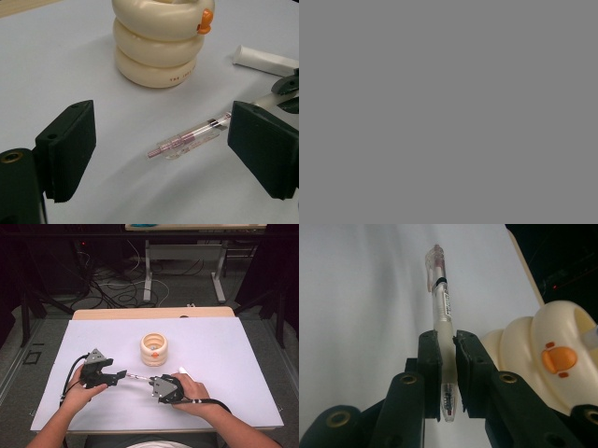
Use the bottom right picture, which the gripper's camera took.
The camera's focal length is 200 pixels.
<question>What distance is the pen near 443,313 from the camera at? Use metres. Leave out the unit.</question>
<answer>0.108</answer>
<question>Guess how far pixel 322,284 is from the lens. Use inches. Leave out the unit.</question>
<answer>5.6</answer>
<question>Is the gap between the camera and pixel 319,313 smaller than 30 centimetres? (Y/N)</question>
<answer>Y</answer>
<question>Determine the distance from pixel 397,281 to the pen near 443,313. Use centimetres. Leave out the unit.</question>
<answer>10.6</answer>
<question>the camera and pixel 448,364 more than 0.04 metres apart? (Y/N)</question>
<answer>Y</answer>
